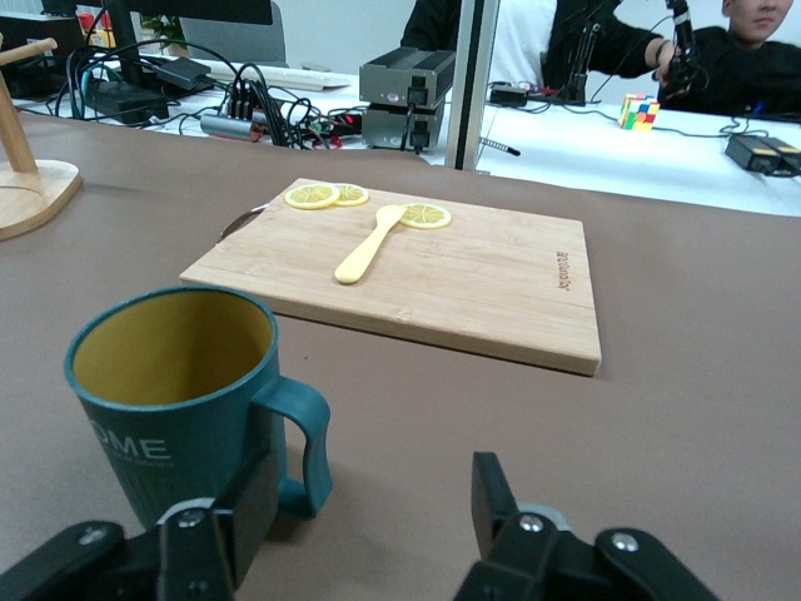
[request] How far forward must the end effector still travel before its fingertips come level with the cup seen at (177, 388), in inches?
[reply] 3.7 inches along the approach axis.
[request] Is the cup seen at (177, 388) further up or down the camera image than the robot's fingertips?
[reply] In the camera image, the cup seen at (177, 388) appears further up.
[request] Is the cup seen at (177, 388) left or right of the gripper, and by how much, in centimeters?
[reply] Best guess: 11.1 centimeters left.
